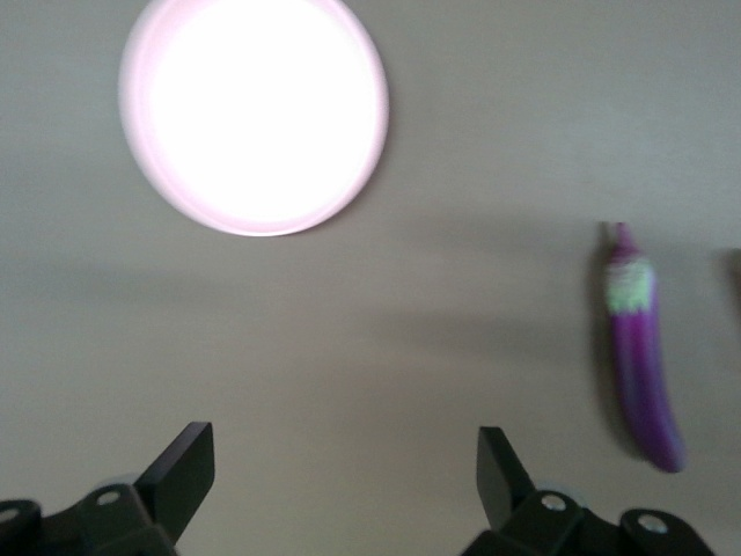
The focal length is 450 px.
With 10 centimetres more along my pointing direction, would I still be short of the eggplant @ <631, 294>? yes
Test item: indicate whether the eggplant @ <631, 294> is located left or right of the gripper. right
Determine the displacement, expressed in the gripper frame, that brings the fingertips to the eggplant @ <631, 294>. 22.4 centimetres to the right; 3.4 centimetres up; 21.1 centimetres forward
